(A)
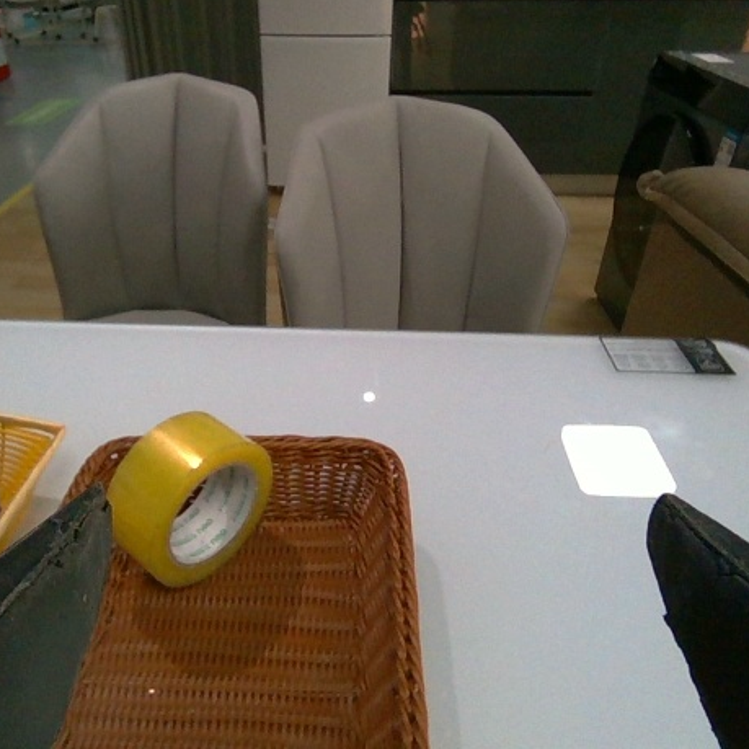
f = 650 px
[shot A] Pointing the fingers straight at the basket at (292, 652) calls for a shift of 31mm to the left and 312mm down.
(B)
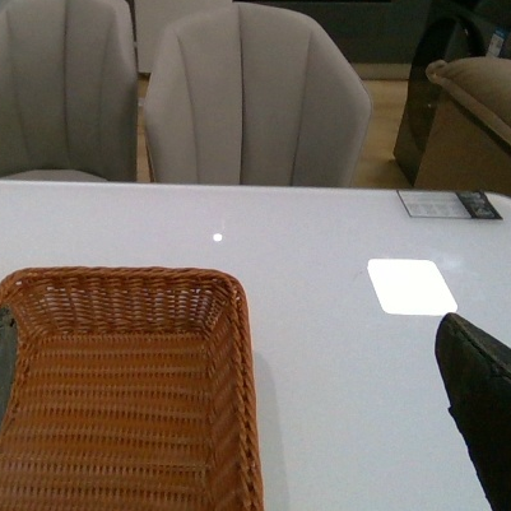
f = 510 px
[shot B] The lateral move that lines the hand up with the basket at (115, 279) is 81mm to the left.
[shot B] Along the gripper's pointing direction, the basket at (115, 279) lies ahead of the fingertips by 341mm.
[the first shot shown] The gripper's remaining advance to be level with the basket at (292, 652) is 202mm.
